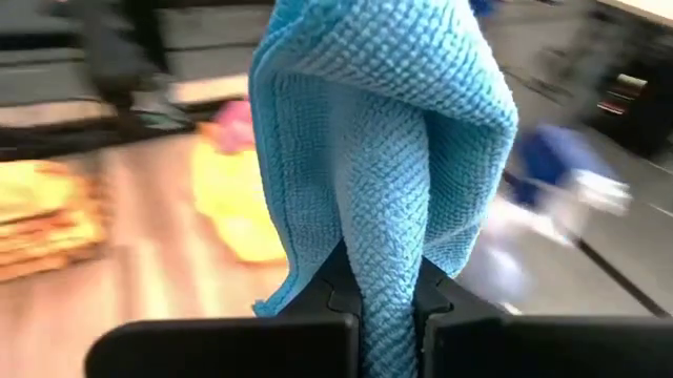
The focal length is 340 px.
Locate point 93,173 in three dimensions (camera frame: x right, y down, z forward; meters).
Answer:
(-0.389, -0.025, 0.529)

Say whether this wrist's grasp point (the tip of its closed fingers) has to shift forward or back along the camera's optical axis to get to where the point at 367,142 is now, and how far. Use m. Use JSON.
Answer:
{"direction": "back", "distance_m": 0.029}

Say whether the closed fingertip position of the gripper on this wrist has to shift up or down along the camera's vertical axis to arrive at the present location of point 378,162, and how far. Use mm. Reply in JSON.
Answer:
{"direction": "up", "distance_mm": 25}

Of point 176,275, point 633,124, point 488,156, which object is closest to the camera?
point 488,156

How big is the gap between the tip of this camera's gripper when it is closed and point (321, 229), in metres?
0.020

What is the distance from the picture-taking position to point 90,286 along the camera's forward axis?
410mm

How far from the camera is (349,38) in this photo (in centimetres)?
6.8

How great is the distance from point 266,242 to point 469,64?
44.2cm

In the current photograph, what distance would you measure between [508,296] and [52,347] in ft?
1.548

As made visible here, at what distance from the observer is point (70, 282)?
1.341 ft

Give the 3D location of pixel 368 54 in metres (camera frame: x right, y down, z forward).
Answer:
(0.005, -0.028, 0.069)

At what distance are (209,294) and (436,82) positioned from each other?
0.419 m

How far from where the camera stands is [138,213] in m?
0.493

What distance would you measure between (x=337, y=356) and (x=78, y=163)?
0.665 metres

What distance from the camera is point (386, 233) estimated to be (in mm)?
79

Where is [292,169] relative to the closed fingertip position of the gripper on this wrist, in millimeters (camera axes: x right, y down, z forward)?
(-26, -25, -1)

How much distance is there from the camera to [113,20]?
0.540 meters

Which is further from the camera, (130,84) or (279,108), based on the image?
(130,84)

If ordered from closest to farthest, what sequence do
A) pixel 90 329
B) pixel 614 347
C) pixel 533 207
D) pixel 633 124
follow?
pixel 614 347 → pixel 533 207 → pixel 90 329 → pixel 633 124

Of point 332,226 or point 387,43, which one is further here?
point 332,226

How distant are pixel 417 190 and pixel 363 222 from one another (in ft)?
0.049

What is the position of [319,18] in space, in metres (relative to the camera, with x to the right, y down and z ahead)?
(-0.005, -0.034, 0.068)

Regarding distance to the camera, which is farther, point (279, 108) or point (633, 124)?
point (633, 124)

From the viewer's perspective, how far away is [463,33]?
0.070m

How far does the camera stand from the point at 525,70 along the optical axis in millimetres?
3213

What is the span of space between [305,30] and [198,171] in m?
0.546

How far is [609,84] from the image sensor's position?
2605mm
